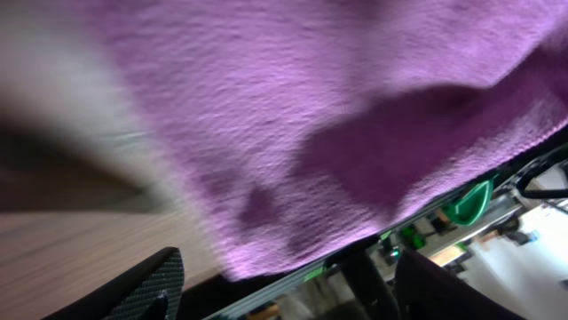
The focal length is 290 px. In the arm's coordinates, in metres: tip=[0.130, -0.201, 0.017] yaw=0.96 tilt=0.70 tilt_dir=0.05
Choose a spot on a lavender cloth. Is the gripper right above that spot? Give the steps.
Lavender cloth: pixel (330, 108)
Going straight down, the gripper lands at: (247, 189)
Gap right in the picture ≈ 0.029 m
Gap up in the picture ≈ 0.033 m
Picture right, in the arm's axes = (cos(yaw), sin(yaw)) = (cos(0.96), sin(0.96)) = (0.574, 0.819)
Picture up, in the arm's axes = (-sin(yaw), cos(yaw)) = (-0.819, 0.574)
Move = gap right × picture right + gap up × picture up = 0.029 × (0.574, 0.819) + 0.033 × (-0.819, 0.574) = (-0.010, 0.043) m
Target = tip + move = (0.130, -0.201) + (-0.010, 0.043) = (0.120, -0.158) m
Distance to move = √((-0.010)² + 0.043²) = 0.044 m
Lined up (within 0.02 m)? 0.044 ≥ 0.02, so no
